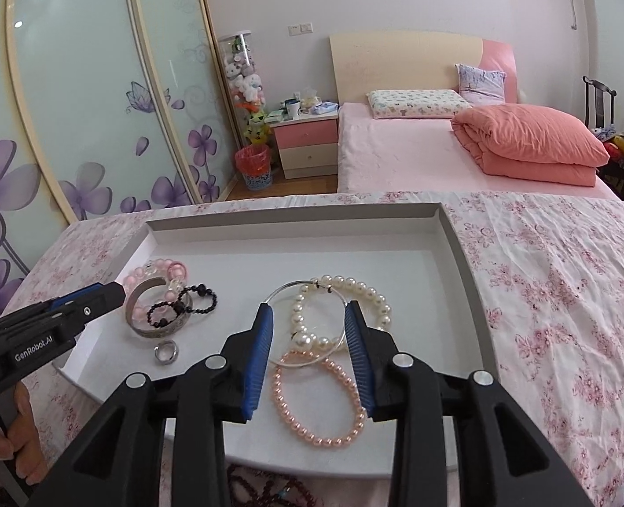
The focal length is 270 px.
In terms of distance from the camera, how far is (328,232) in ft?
0.83

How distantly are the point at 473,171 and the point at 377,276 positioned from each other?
3.133 ft

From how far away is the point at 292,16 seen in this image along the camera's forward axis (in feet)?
4.60

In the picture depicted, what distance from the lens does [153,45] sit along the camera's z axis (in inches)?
37.91

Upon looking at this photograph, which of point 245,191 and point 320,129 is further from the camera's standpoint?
point 245,191

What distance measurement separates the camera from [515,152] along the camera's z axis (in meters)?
0.73

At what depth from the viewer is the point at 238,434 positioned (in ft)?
0.44

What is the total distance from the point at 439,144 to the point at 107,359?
53.18 inches

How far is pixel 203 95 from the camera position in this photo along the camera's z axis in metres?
1.53

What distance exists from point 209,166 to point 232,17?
1224mm

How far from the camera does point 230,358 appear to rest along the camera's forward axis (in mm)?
82

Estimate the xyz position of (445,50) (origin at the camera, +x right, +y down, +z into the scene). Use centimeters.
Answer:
(97.7, -144.3, 136.8)

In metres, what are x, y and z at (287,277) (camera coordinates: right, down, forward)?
(-0.020, 0.021, 0.227)

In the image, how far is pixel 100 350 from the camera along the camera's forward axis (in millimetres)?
189

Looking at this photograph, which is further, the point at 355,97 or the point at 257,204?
the point at 355,97

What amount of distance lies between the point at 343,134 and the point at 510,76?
1549 millimetres

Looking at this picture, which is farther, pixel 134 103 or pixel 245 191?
pixel 245 191
